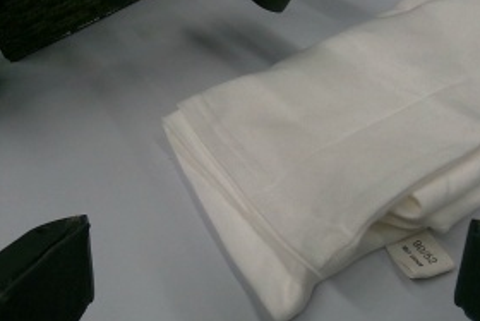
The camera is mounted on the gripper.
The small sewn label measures 2.1 centimetres across.
